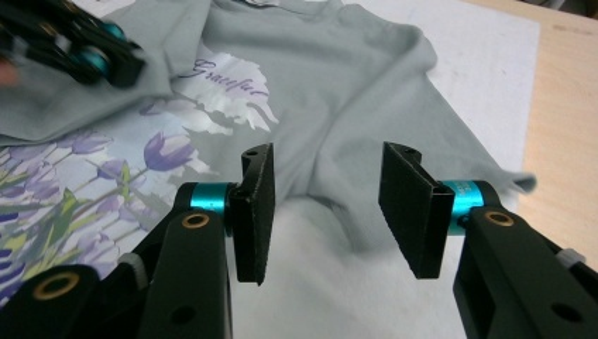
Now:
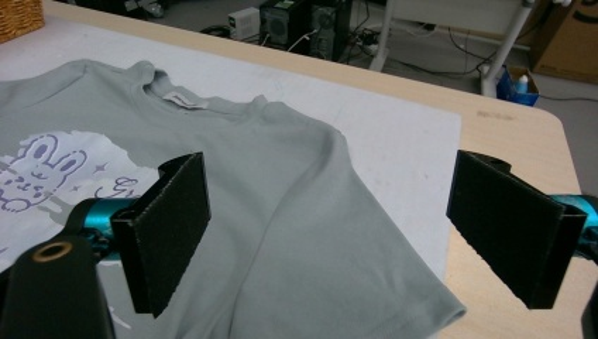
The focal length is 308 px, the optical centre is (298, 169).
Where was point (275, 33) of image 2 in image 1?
out of view
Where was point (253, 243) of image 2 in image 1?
[335, 120]
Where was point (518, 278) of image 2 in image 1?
on the gripper
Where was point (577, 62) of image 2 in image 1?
out of view
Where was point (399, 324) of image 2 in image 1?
hidden
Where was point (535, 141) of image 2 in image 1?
out of view
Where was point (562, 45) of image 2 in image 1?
out of view
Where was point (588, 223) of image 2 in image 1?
on the gripper
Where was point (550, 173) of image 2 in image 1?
out of view
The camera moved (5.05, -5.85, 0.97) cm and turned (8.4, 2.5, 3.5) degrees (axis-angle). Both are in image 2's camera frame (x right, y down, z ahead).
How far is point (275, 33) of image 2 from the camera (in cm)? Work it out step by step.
Match in image 1: out of view, so can't triangulate
Depth ≈ 156.5 cm
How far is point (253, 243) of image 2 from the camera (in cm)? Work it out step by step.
Match in image 1: (335, 120)
Lens distortion: small
Corrected for the turn = (335, 120) rotated by (-8.4, -2.5, -3.5) degrees = (319, 164)
Shift in y = 164 - 243 = -79 px
Pixels from centre = 164 - 169 = -5 px
Depth = (focal length × move down - pixels from centre × move ahead) / shift = (308 × (-5.85) - (-5) × 0.97) / (-79) = (-1801.8 - (-4.85)) / (-79) = -1796.95 / (-79) = 22.7 cm
